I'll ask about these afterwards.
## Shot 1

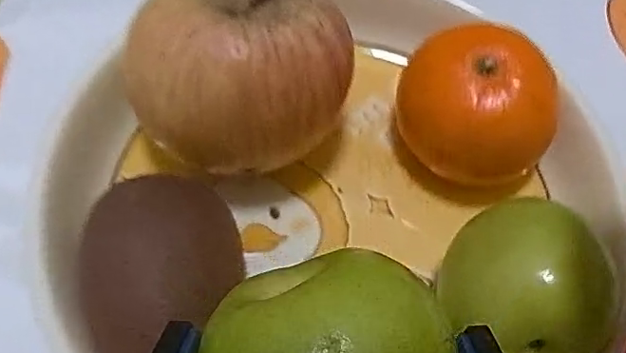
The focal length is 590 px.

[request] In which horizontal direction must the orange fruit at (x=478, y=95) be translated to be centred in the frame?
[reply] Left.
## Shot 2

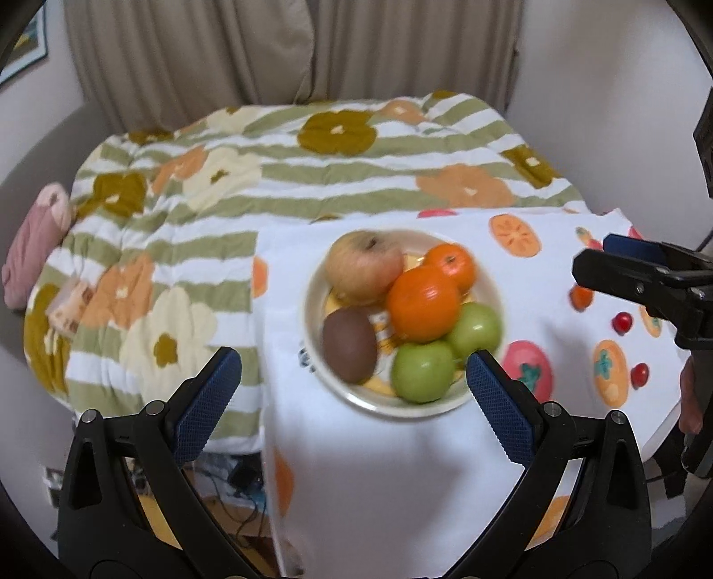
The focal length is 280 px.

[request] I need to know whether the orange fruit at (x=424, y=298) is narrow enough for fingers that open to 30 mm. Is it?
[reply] No.
